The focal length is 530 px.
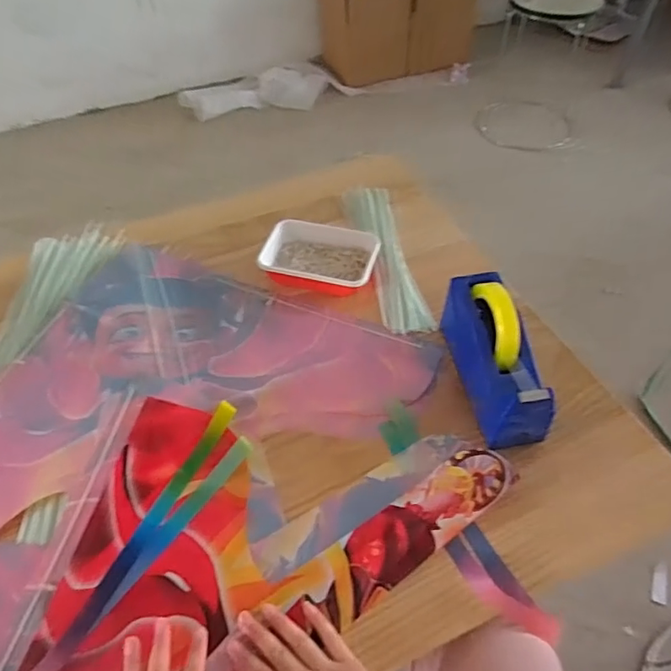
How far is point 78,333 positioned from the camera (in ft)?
2.39

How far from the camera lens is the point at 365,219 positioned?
898 mm

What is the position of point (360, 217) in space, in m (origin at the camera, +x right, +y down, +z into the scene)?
(0.042, -0.199, 0.904)

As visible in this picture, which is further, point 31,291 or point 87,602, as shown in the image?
point 31,291

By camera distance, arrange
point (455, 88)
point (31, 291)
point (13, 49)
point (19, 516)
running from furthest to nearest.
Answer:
1. point (455, 88)
2. point (13, 49)
3. point (31, 291)
4. point (19, 516)

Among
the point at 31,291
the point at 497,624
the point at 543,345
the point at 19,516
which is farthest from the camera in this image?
the point at 31,291

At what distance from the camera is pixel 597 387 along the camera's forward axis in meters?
0.67

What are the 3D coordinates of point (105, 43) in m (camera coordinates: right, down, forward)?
(-0.867, -1.102, 2.026)

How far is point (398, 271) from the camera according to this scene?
31.76 inches

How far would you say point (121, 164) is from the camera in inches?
78.15

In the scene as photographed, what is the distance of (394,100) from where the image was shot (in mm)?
2216

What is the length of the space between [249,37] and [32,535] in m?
2.18

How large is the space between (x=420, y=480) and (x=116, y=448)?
13.85 inches

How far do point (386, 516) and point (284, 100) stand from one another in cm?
189.4

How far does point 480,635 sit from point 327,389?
0.32 meters

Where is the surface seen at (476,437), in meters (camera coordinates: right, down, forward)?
(0.168, 0.122, 0.634)

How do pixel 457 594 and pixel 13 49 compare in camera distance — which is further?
pixel 13 49

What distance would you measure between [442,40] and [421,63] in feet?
0.39

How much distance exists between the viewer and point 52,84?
6.729ft

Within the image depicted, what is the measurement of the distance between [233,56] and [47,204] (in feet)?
3.23

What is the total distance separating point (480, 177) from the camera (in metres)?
2.15

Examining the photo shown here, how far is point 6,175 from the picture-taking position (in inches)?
76.63
